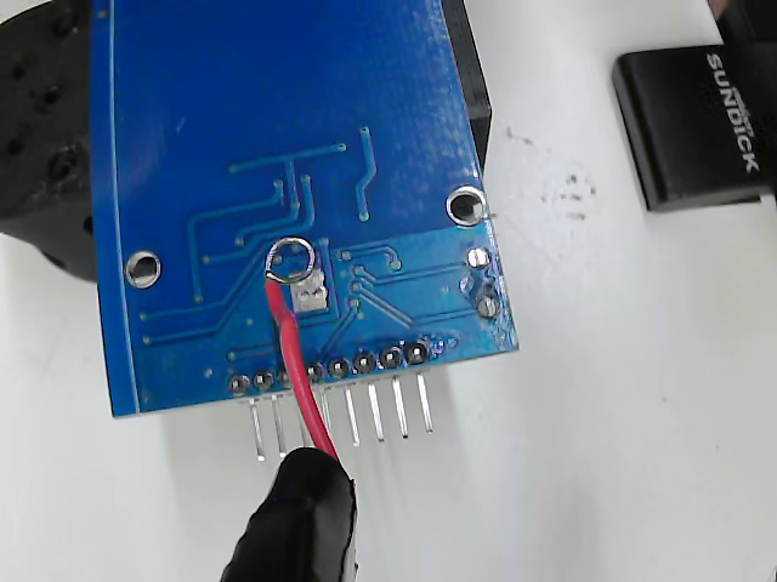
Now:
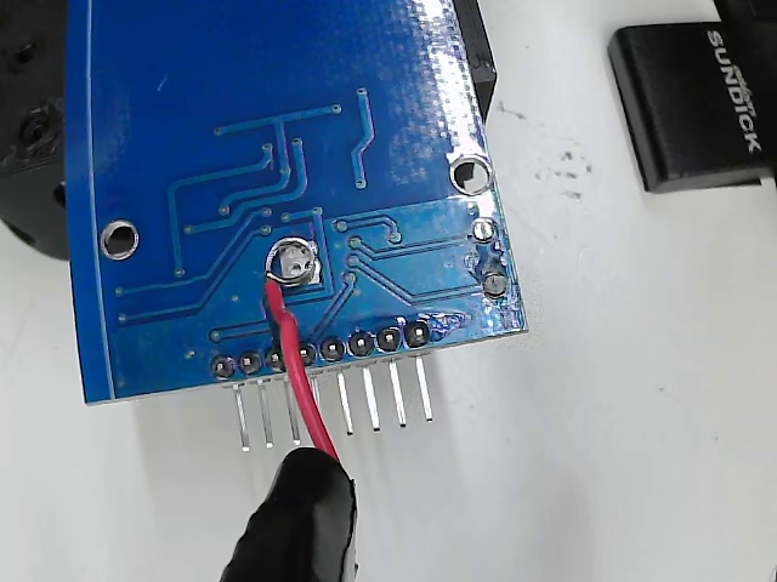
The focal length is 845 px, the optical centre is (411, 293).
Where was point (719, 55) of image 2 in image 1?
[718, 77]
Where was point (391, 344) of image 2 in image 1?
[392, 363]
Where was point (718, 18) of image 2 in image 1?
[720, 41]
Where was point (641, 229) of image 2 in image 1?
[643, 248]
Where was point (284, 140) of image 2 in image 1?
[294, 176]
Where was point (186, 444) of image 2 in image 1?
[212, 455]
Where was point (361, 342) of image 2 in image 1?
[363, 361]
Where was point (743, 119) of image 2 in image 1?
[741, 140]
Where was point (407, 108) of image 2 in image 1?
[406, 145]
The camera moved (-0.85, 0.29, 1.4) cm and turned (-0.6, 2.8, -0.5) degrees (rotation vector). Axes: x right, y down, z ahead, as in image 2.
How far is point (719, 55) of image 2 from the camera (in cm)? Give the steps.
Same point in image 1: (718, 77)
Lens distortion: too large to triangulate
Depth by eye ~ 23.9 cm
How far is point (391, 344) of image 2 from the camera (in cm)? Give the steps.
Same point in image 1: (392, 363)
Lens distortion: small
Corrected for the turn = (392, 363) rotated by (0.6, -2.8, 0.5) degrees = (350, 354)
Disparity in x = 350 - 391 = -41 px
Pixels from centre = 350 - 411 = -61 px
Depth = (focal length * move right - pixels from centre * move ahead) / disparity = (845 * (-0.85) - (-61) * 1.4) / (-41) = (-718.25 - (-85.4)) / (-41) = -632.85 / (-41) = 15.4 cm
